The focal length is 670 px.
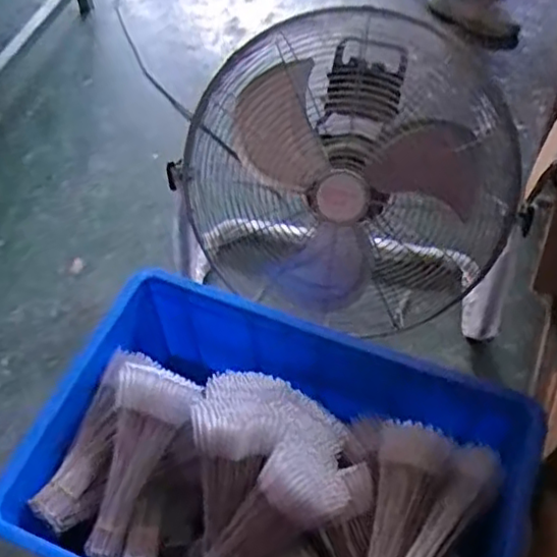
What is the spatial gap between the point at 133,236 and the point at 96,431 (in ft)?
1.51

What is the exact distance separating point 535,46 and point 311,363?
95.5 cm

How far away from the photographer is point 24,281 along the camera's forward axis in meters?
1.21

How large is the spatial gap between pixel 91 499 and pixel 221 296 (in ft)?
1.06

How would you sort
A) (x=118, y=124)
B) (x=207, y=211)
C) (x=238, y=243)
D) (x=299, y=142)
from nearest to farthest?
1. (x=299, y=142)
2. (x=207, y=211)
3. (x=238, y=243)
4. (x=118, y=124)

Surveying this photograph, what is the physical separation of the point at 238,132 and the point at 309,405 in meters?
0.38

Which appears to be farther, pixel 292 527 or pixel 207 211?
pixel 207 211

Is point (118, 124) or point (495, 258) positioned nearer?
point (495, 258)

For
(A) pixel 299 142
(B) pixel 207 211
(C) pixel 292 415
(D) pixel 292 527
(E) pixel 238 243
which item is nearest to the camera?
(D) pixel 292 527

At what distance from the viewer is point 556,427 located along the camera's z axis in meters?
0.93

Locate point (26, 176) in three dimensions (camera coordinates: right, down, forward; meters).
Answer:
(-0.447, -0.181, 1.187)

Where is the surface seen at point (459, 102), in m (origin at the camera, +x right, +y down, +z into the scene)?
(0.252, -0.245, 0.943)

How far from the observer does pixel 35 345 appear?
3.661 feet

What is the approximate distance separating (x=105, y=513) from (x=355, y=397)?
1.239ft

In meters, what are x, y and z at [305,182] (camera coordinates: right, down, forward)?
(0.038, -0.132, 0.930)

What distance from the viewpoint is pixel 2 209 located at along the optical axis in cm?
120.9

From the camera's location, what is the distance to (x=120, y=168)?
4.204 ft

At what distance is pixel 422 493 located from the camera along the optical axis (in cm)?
79.6

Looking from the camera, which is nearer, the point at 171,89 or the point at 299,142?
the point at 299,142

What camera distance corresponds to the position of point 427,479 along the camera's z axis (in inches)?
31.67

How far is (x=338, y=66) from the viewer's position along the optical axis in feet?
3.00

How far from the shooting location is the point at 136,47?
1.40 m

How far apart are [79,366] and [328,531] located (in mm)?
370
